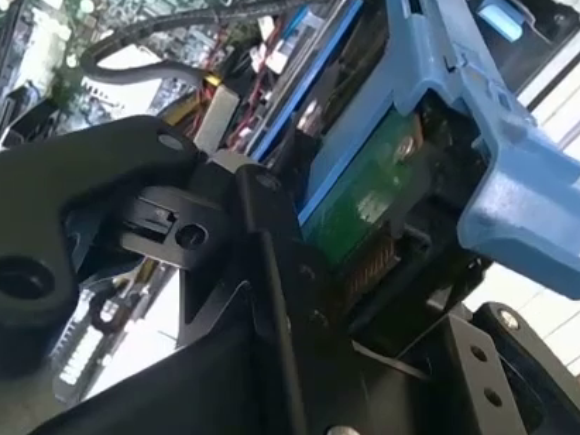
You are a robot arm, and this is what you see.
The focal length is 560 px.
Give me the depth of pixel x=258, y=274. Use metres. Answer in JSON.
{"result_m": 0.091}
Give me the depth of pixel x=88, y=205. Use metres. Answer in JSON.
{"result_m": 0.091}
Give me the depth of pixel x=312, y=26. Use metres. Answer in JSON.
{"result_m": 0.256}
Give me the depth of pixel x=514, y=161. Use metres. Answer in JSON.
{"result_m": 0.089}
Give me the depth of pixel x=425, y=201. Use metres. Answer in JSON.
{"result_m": 0.097}
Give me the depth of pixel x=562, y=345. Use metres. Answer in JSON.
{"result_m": 0.459}
